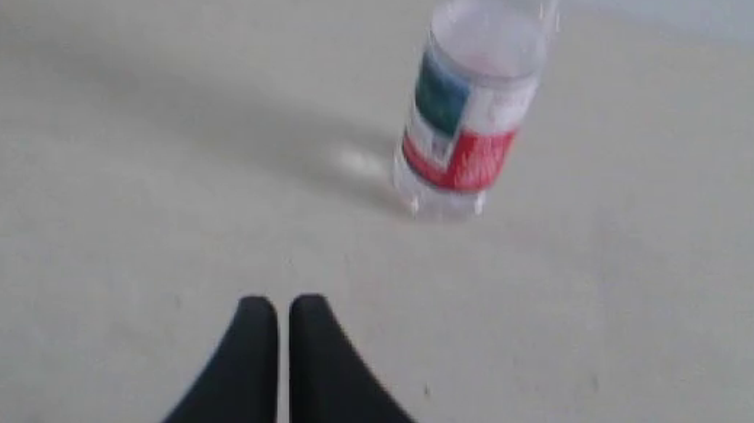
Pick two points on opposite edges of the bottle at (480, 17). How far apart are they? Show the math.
Physical size ≈ 6.1 cm
Endpoints: (442, 5), (552, 41)
Apparent size = √((552 - 442)² + (41 - 5)²) = 116 px
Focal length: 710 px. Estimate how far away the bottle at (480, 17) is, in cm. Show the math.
Depth = focal length · physical size / apparent size = 710 · 6.1 / 116 = 37.3 cm
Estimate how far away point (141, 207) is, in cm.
46.3
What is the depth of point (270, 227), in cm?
46.1
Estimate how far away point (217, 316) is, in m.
0.419
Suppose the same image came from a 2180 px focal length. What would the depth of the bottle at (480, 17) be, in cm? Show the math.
Depth = focal length · physical size / apparent size = 2180 · 6.1 / 116 = 114.6 cm
